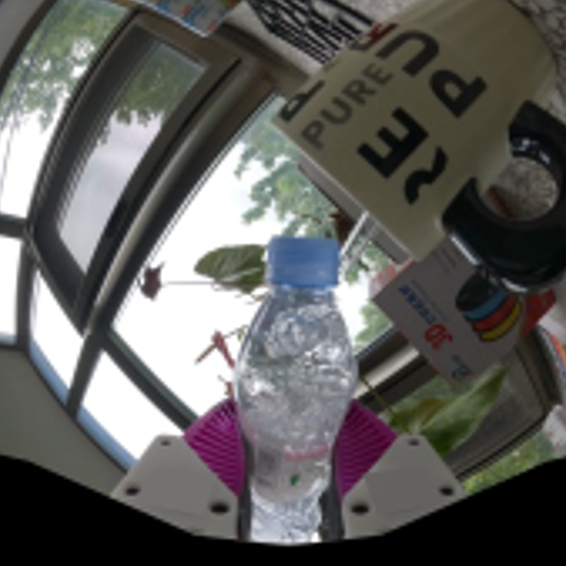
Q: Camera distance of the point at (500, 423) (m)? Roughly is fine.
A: 0.64
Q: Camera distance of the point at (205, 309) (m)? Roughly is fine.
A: 0.85
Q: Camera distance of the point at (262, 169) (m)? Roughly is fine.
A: 0.68
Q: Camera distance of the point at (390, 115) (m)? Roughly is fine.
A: 0.07
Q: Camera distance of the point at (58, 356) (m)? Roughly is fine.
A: 1.28
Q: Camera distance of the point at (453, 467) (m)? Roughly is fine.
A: 0.70
